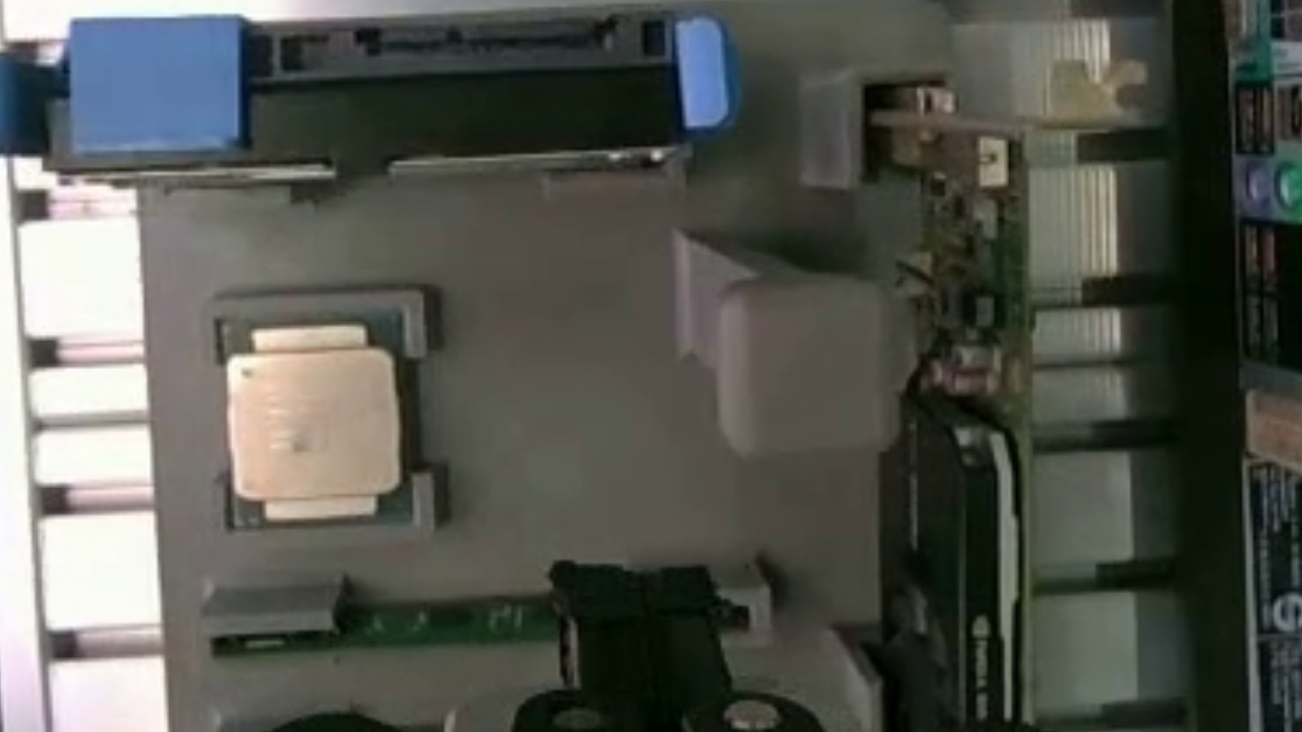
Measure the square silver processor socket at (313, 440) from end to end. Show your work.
True span ≈ 5.0 cm
Edges: (313, 327), (313, 520)
Span in the image = 520 − 327 = 193 px
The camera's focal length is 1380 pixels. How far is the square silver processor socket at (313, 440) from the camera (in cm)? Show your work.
Depth = focal length × true span / span in the image = 1380 × 5.0 / 193 = 35.8 cm
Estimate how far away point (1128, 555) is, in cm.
38.1
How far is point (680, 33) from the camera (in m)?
0.210
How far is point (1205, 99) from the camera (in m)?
0.361
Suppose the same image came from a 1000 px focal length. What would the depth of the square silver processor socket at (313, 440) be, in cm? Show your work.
Depth = focal length × true span / span in the image = 1000 × 5.0 / 193 = 25.9 cm
